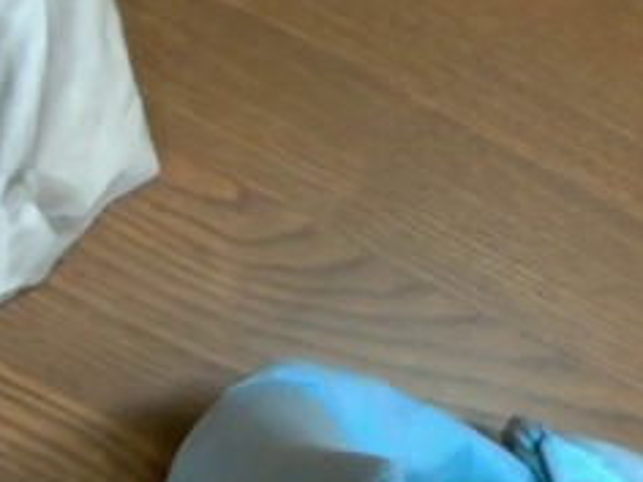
| measured depth of the spot at (66, 134) | 38.1 cm. |
| the spot at (96, 287) distance from viewpoint | 40.5 cm. |
| depth at the spot at (472, 371) | 42.5 cm. |
| depth of the spot at (489, 442) | 39.1 cm. |
| 3D dist the spot at (284, 317) to the spot at (472, 371) | 9.5 cm. |
| camera range to the spot at (598, 175) | 47.0 cm. |
| depth to the spot at (284, 317) | 41.7 cm. |
| estimated depth of the spot at (350, 219) | 43.7 cm. |
